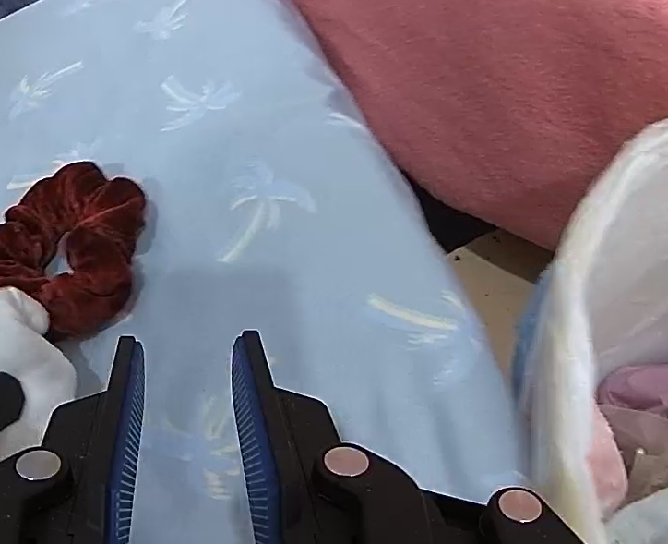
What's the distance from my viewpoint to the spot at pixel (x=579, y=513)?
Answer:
14 centimeters.
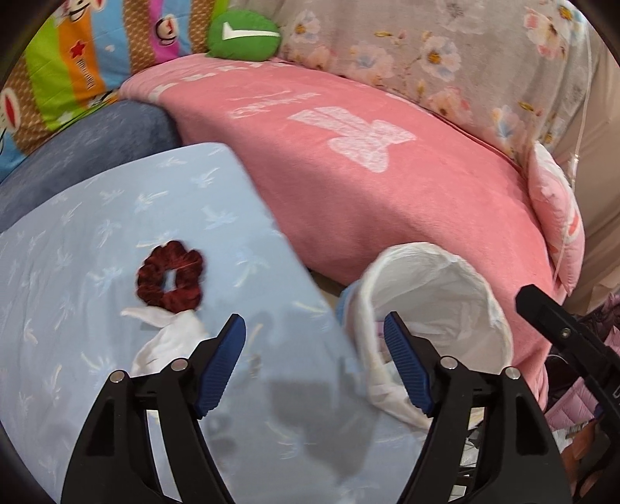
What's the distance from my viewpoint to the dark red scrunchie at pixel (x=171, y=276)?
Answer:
22 centimeters.
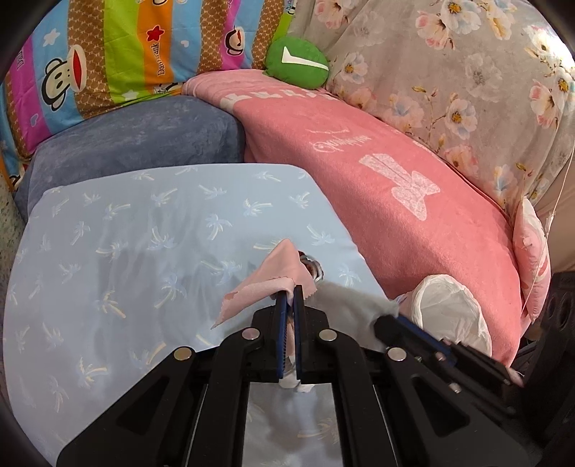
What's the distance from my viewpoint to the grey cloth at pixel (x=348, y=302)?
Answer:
15 centimeters.
